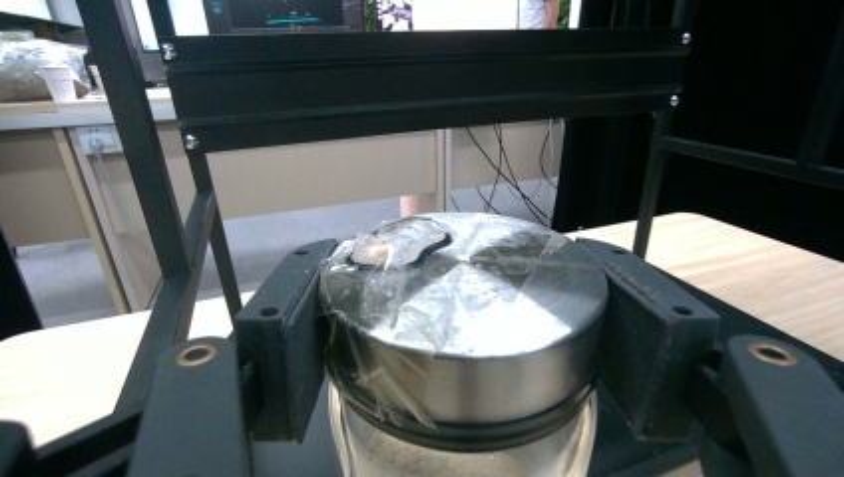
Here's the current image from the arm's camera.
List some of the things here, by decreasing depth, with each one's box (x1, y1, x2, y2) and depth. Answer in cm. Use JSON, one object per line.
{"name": "white power socket", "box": [76, 125, 123, 155], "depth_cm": 126.0}
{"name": "white cup", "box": [40, 66, 78, 103], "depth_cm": 123.6}
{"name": "black metal frame", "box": [38, 0, 713, 475], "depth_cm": 6.3}

